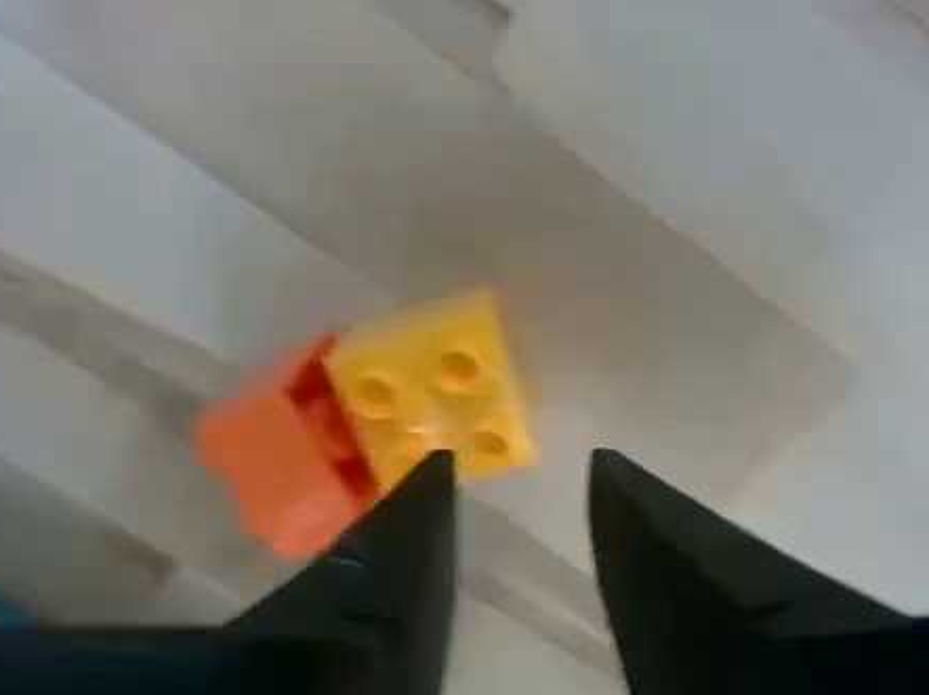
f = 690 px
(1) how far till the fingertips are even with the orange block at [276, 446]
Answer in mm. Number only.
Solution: 16
